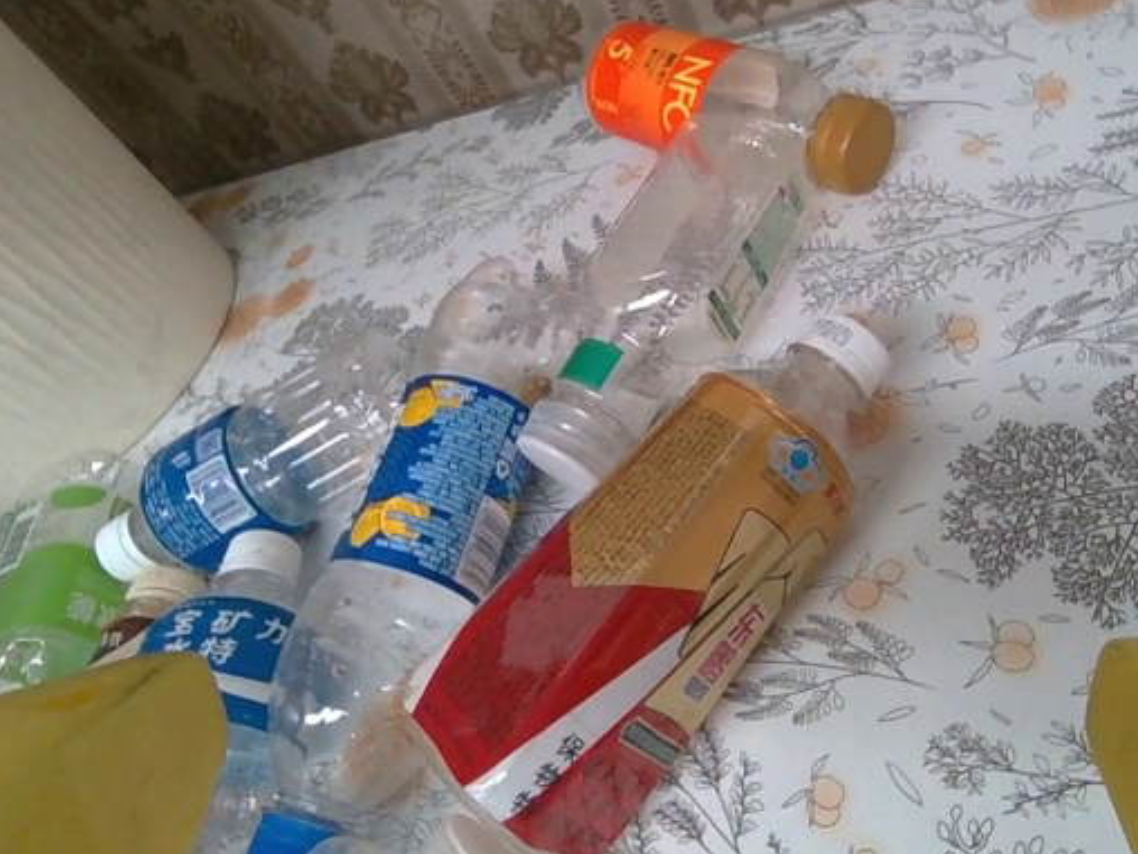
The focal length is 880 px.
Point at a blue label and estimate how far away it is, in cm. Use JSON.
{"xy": [442, 498], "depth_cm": 30.7}
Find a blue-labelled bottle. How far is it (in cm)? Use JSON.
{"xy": [258, 467], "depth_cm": 36.2}
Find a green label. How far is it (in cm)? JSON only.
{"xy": [59, 588], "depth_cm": 37.4}
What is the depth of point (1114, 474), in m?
0.268
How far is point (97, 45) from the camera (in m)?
0.645
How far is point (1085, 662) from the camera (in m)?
0.240
